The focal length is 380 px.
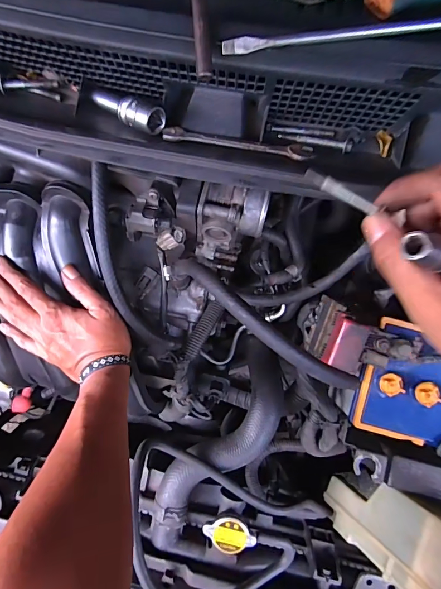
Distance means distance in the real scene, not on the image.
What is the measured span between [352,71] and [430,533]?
0.449 metres

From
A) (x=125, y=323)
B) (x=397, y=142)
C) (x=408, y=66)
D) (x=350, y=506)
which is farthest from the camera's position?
(x=350, y=506)

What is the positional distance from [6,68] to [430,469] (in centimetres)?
60.7

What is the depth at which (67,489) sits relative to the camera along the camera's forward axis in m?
0.241

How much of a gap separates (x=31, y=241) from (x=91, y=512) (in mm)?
285

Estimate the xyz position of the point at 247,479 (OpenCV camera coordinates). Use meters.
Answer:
(0.038, 0.273, 0.579)

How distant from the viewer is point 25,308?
1.271 ft

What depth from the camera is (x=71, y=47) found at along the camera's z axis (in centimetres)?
26.2

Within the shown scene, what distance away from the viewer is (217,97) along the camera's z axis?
0.301m

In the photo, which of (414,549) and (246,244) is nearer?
(414,549)

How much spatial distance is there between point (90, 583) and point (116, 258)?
0.353 meters

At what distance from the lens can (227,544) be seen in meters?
0.469

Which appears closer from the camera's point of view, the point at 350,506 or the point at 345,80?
the point at 345,80

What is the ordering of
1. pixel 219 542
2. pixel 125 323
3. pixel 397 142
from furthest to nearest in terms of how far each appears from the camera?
pixel 219 542 > pixel 125 323 > pixel 397 142

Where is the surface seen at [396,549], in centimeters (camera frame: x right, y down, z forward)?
(19.3, 28.3, 45.1)

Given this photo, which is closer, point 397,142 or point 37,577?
point 37,577

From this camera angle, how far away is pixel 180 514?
0.495 metres

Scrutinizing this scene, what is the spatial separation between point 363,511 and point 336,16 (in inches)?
20.93

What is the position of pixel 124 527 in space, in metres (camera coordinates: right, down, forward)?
(-0.068, 0.160, 0.262)

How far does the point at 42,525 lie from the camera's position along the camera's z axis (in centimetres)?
21.7

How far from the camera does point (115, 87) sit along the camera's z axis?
30.8cm

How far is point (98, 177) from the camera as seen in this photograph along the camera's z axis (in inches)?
13.59

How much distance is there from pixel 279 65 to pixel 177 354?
32.5 centimetres
